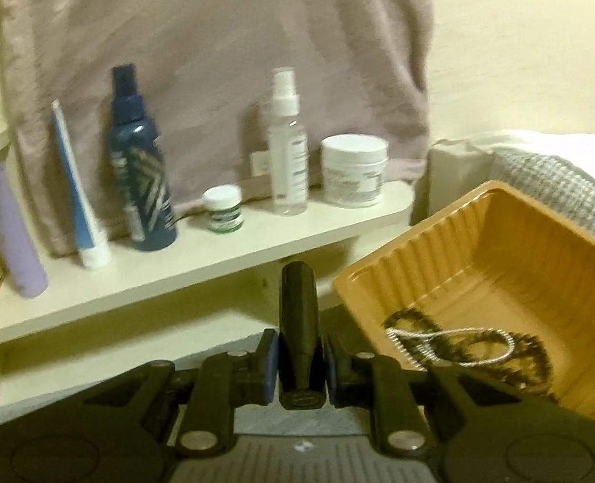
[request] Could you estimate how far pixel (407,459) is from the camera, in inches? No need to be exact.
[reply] About 2 in
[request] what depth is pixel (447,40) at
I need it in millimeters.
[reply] About 411 mm
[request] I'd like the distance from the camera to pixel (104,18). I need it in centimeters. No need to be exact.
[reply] About 21 cm
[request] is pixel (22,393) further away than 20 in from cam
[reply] No
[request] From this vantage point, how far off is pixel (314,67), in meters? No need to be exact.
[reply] About 0.31 m
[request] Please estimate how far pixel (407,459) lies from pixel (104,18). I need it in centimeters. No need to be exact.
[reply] About 31 cm
